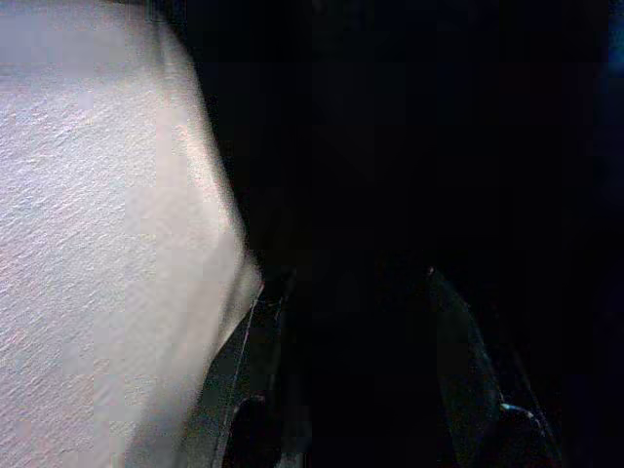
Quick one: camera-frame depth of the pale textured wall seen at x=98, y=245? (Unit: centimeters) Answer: Approximately 38 cm
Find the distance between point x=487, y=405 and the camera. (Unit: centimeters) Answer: Approximately 7 cm
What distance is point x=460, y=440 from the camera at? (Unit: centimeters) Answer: Approximately 8 cm
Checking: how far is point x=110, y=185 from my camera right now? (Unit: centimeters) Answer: Approximately 39 cm
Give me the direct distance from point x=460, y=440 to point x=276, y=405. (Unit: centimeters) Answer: Approximately 4 cm
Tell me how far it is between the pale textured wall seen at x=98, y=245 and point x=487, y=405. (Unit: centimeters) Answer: Approximately 39 cm
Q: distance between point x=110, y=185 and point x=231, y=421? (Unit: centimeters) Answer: Approximately 38 cm
